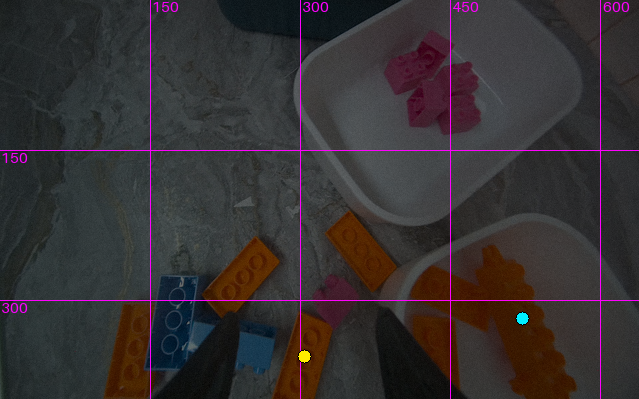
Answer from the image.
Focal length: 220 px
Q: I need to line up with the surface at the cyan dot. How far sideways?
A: Right by 17.9 centimeters.
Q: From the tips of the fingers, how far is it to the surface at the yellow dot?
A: About 11.9 centimeters.
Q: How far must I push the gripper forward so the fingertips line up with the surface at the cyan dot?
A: About 5.6 centimeters.
